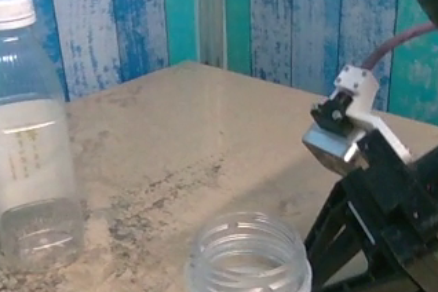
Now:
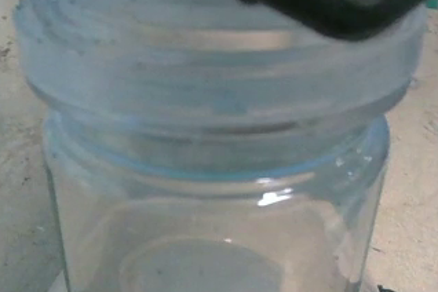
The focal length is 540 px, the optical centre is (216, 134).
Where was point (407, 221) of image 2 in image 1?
out of view
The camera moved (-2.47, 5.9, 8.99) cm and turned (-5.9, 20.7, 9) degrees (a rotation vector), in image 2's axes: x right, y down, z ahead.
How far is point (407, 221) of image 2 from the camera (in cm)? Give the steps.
Same point in image 1: out of view, so can't triangulate
Estimated depth ≈ 25.4 cm
